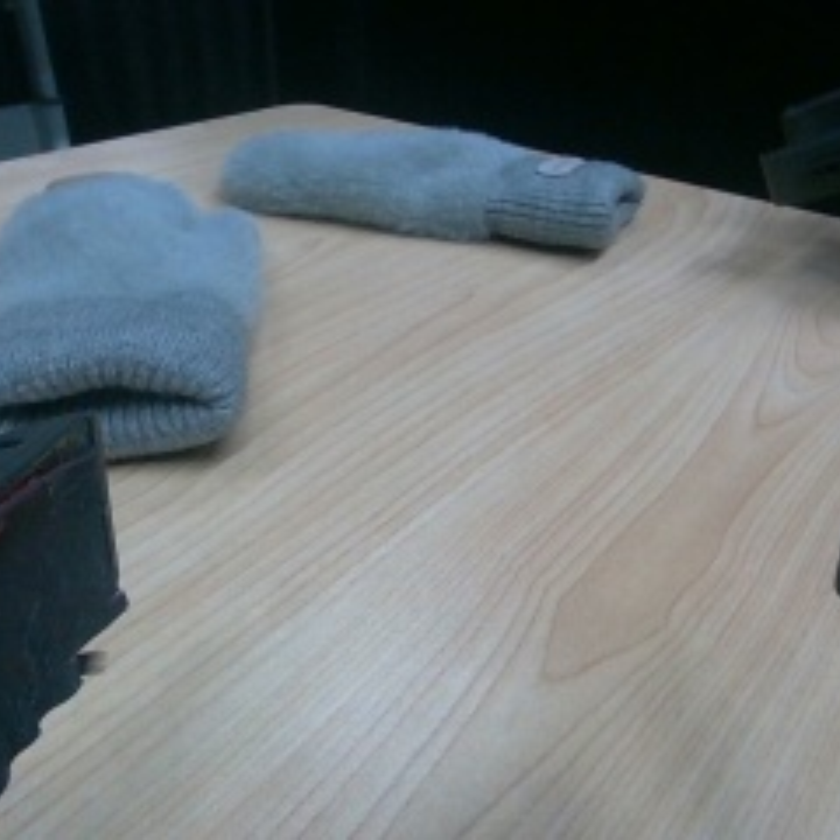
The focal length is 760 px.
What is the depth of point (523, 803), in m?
0.14
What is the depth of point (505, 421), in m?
0.24
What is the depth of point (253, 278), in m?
0.29
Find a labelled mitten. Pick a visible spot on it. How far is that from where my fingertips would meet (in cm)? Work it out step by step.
Where the fingertips would meet: at (475, 463), depth ~ 11.2 cm
Labelled mitten: at (418, 173), depth ~ 37.8 cm
Forward = object depth - fingertip depth = 37.8 - 11.2 = 26.6 cm
Right of the fingertips ~ -0.3 cm
Down from the fingertips ~ -12.9 cm
Distance = sqrt(forward**2 + right**2 + down**2) = sqrt(26.6**2 + (-0.3)**2 + (-12.9)**2) = 29.6 cm
